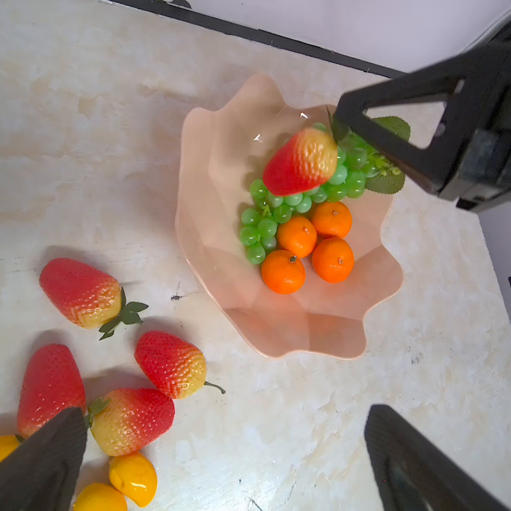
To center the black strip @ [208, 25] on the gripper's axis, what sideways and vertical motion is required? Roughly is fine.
2 centimetres to the left / 16 centimetres up
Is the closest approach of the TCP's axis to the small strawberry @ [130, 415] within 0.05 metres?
no
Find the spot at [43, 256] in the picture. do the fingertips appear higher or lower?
lower
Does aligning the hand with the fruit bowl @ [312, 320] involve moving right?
yes
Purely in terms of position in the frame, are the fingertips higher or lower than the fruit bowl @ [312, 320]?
lower
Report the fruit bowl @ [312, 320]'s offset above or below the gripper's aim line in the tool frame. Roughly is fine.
9 centimetres down
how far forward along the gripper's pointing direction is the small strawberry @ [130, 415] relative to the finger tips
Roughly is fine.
about 8 centimetres
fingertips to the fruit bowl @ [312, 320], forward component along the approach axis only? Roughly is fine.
about 17 centimetres
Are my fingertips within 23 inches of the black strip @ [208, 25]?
yes
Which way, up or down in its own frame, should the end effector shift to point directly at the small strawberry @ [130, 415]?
down
